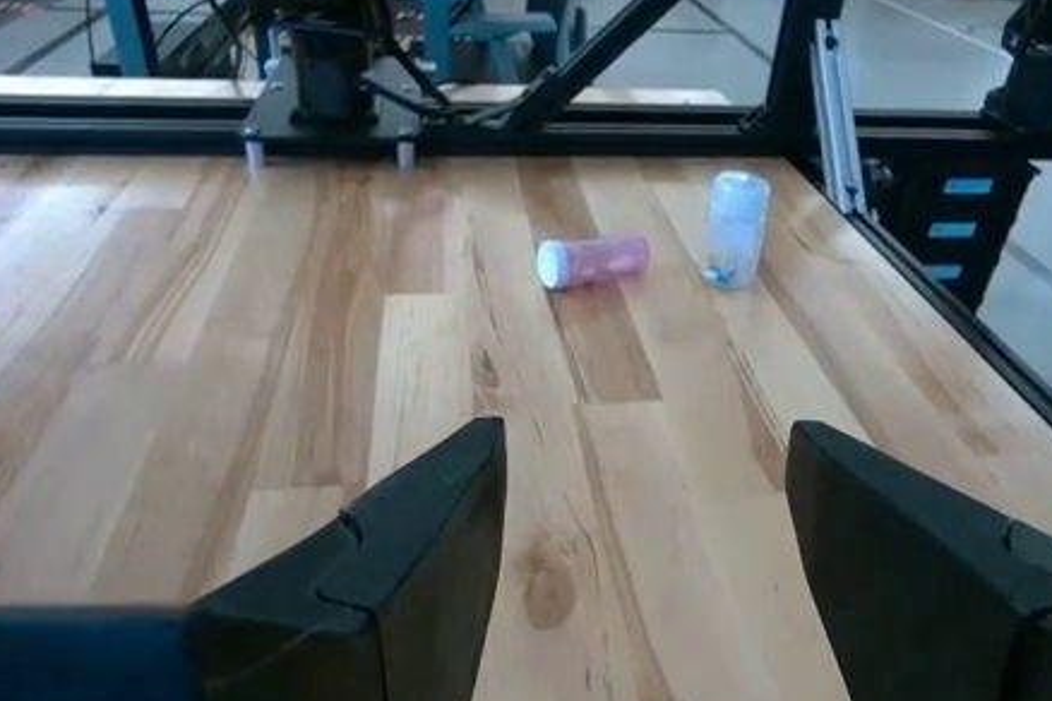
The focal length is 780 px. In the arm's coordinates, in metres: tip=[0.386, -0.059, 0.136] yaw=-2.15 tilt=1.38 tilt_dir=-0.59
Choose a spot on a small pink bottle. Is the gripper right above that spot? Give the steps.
Small pink bottle: at (589, 260)
Where the gripper would land: below the image
Error right in the image ~ -0.004 m
Error up in the image ~ 0.314 m
Image right, in the arm's axes = (cos(yaw), sin(yaw)) = (cos(-2.15), sin(-2.15)) = (-0.547, -0.837)
Image up, in the arm's axes = (-sin(yaw), cos(yaw)) = (0.837, -0.547)
Move = error right * image right + error up * image up = -0.004 * (-0.547, -0.837) + 0.314 * (0.837, -0.547) = (0.265, -0.168) m
Goal = tip + move = (0.386, -0.059) + (0.265, -0.168) = (0.651, -0.227) m
Distance to move = sqrt(0.265**2 + (-0.168)**2) = 0.314 m
Lined up (within 0.02 m)? 0.314 >= 0.02, so no
